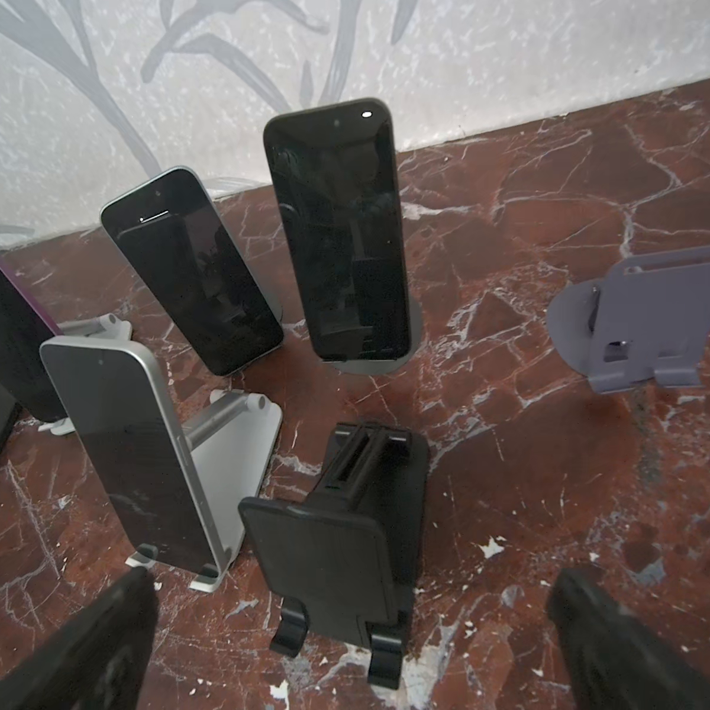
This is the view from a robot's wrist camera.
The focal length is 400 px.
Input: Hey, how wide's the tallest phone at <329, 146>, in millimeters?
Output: Around 70 millimeters, I'd say.
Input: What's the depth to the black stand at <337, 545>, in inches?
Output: It's 6.4 inches away.
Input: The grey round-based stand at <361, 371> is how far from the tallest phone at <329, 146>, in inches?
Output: Approximately 6.1 inches.
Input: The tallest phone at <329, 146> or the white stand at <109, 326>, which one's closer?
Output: The nearer one is the tallest phone.
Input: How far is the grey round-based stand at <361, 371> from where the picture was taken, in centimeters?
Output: 31.6 centimeters from the camera.
